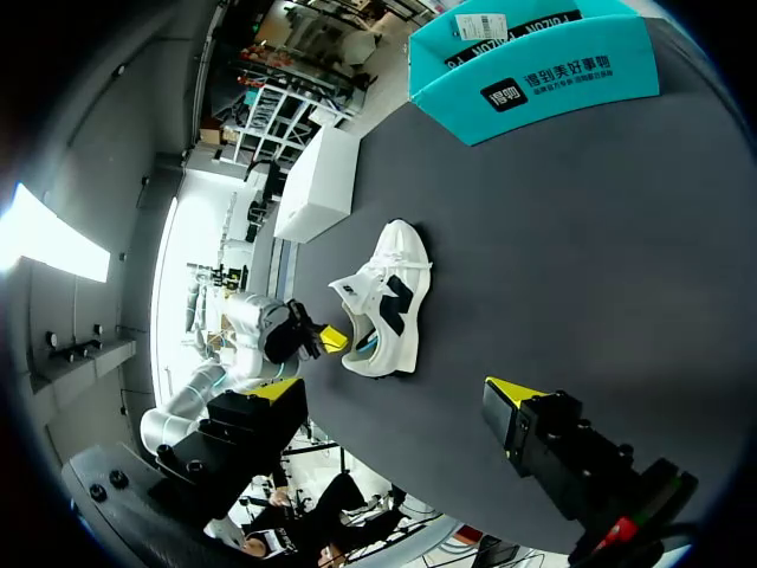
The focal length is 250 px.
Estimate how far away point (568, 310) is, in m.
0.253
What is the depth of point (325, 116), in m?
2.817
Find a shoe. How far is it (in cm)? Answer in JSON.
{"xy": [382, 298], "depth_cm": 40.2}
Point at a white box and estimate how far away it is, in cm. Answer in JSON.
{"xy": [316, 200], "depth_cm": 62.1}
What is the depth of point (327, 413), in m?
0.690
